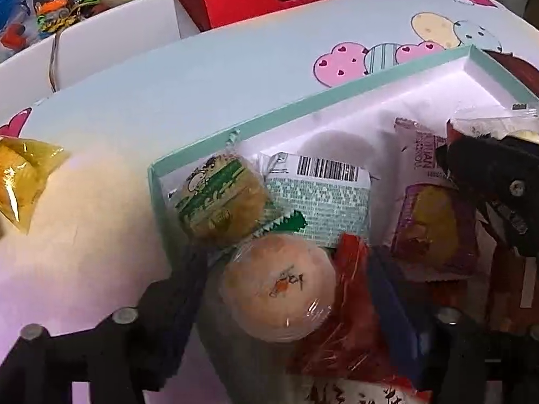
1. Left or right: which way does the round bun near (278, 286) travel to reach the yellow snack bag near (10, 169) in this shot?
Left.
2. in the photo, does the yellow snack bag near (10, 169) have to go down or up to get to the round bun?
Down.
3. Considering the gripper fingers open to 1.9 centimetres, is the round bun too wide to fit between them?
Yes.
